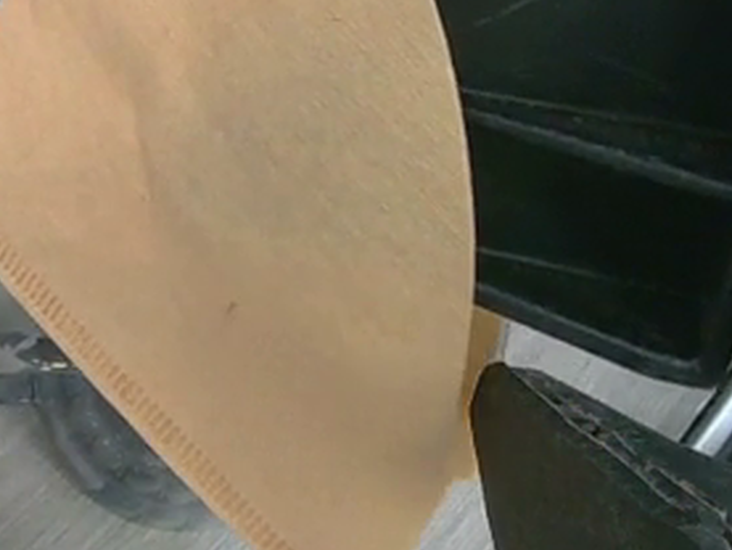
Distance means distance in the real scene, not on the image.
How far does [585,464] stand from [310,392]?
0.05m

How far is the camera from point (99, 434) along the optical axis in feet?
1.12

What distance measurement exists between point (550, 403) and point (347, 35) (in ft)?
0.17

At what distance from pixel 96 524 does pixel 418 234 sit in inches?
11.04

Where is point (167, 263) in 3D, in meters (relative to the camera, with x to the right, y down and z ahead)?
(-0.030, -0.002, 0.156)

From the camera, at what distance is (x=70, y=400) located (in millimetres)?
344

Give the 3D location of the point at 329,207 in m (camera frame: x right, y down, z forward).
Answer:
(-0.005, -0.009, 0.143)

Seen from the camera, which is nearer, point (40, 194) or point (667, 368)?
point (667, 368)

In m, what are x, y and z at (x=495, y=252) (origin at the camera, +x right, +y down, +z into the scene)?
(0.017, -0.003, 0.144)

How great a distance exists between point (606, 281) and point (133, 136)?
69mm

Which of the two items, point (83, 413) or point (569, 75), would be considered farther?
point (83, 413)

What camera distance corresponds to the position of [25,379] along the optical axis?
0.35m

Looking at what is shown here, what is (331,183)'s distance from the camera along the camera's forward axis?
142mm

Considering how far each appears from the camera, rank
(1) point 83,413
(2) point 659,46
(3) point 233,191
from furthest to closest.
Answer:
(1) point 83,413 > (3) point 233,191 > (2) point 659,46

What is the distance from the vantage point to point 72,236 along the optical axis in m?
0.16

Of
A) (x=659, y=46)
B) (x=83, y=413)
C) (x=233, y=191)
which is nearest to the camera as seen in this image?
(x=659, y=46)

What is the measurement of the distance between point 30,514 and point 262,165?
27.4 centimetres

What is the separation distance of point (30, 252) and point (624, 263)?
0.09 metres

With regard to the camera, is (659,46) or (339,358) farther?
(339,358)

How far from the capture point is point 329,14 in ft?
0.44

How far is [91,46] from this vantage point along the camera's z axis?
14.7cm

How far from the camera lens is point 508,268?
143mm

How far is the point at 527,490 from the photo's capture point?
13.3 centimetres
